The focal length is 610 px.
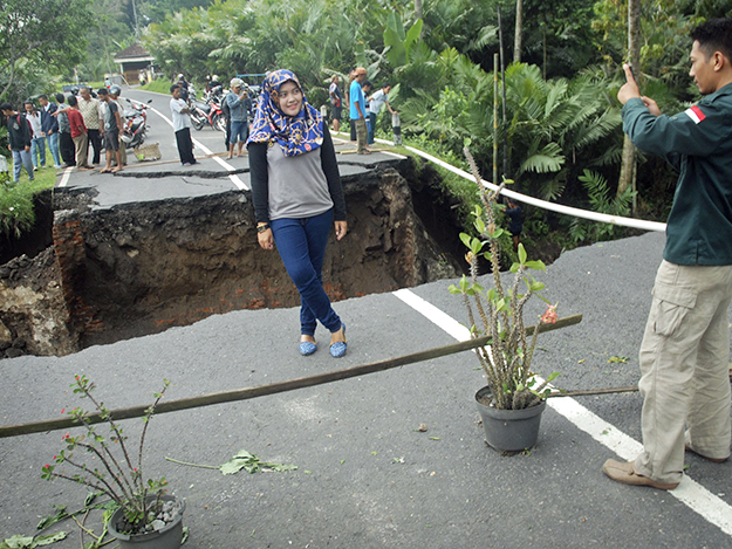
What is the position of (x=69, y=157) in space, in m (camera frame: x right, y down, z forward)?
(-6.33, -2.50, 12.92)

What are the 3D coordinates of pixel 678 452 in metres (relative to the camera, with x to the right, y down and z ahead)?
(1.42, 0.81, 2.75)

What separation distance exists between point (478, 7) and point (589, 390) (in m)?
17.2

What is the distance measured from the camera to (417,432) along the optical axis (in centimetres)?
350

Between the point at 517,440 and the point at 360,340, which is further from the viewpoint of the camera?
the point at 360,340

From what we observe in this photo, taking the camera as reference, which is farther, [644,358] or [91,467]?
[91,467]

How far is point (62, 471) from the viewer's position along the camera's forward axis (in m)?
3.45

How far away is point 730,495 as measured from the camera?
274cm

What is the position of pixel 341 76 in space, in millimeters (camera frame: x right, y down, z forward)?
(-767, -6174, 18874)

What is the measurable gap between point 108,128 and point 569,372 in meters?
10.2

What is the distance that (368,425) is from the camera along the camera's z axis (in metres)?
3.61

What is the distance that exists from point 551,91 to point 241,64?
24783 mm

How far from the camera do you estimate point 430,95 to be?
15345 millimetres

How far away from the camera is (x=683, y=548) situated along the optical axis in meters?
2.45

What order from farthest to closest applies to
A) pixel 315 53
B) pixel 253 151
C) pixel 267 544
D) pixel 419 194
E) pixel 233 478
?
pixel 315 53, pixel 419 194, pixel 253 151, pixel 233 478, pixel 267 544

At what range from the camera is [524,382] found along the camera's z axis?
312 centimetres

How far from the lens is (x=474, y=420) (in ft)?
11.8

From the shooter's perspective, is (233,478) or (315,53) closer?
(233,478)

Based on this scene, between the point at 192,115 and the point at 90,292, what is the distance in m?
14.8

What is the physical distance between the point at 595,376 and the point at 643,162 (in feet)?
29.9

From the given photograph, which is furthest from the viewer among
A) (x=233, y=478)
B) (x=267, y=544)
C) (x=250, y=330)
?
(x=250, y=330)

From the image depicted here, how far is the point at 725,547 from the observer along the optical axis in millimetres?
2445

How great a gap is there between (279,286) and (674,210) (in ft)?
24.8
